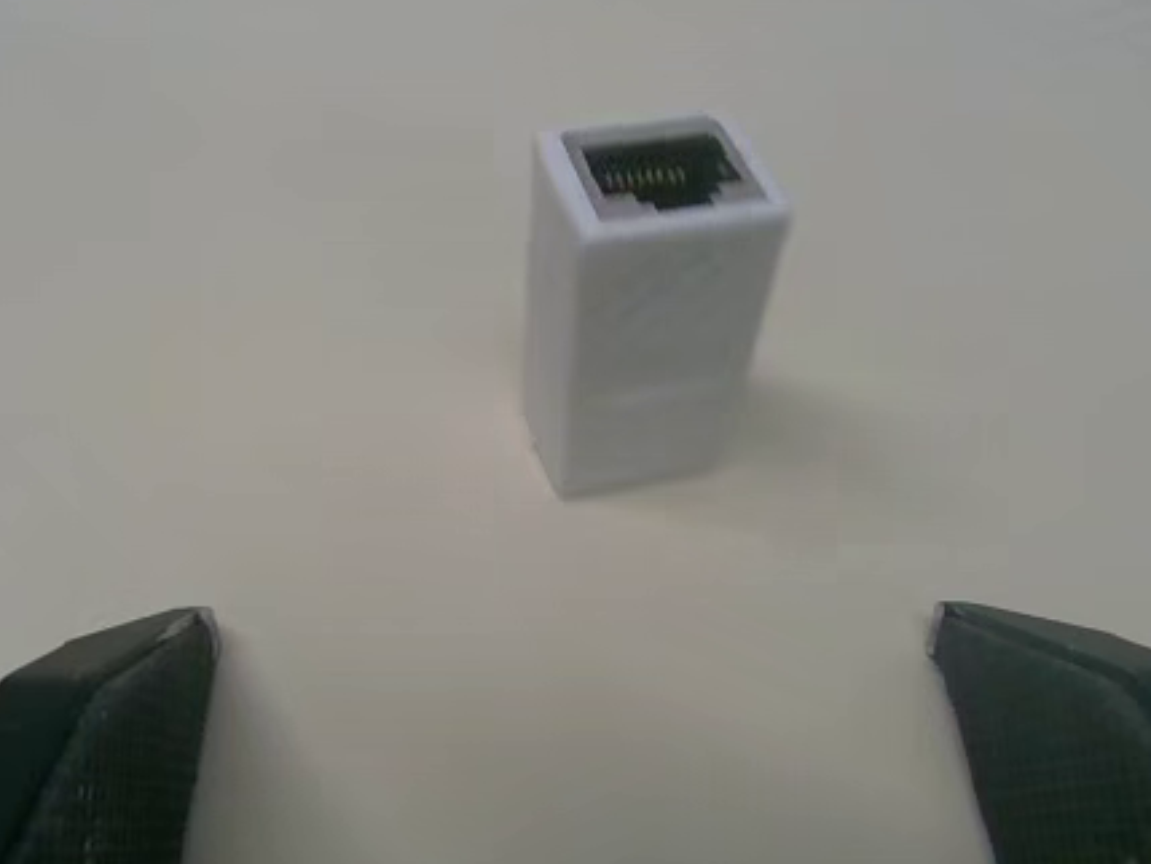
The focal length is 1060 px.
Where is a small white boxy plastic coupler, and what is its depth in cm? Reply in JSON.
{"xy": [655, 301], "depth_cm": 9.6}
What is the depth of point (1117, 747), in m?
0.071
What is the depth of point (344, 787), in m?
0.096
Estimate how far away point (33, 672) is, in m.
0.075
